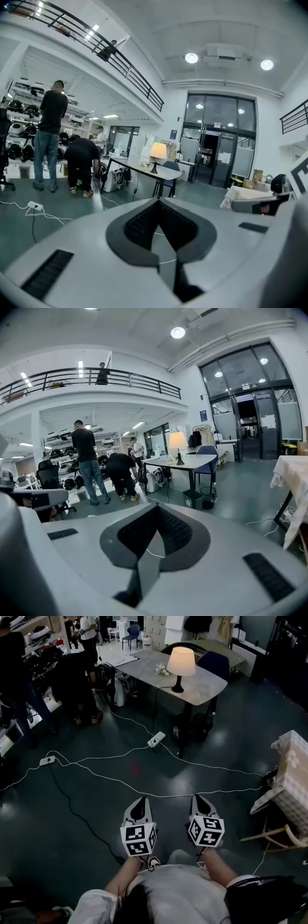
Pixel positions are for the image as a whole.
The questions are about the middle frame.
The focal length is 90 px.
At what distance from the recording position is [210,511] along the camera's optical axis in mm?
1050

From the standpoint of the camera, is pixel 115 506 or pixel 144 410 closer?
pixel 115 506

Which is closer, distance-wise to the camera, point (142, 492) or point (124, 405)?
point (142, 492)

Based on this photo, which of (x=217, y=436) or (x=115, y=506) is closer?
(x=115, y=506)

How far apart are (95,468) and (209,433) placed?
12.222ft

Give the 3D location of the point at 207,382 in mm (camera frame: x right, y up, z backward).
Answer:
(2289, 3418, -2770)

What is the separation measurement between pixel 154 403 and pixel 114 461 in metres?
2.397

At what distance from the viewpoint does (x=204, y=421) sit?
327.4 cm

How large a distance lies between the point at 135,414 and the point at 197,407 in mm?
2786

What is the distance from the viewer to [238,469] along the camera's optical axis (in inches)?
76.85

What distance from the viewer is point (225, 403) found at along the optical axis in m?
2.597

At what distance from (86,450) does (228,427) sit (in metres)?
4.405

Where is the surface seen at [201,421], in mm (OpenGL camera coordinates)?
(2010, 1684, -3381)

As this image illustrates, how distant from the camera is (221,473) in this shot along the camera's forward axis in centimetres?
208.6

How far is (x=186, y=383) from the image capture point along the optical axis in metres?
3.305

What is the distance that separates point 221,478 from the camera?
5.980ft

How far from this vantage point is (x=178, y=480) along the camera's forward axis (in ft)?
7.413
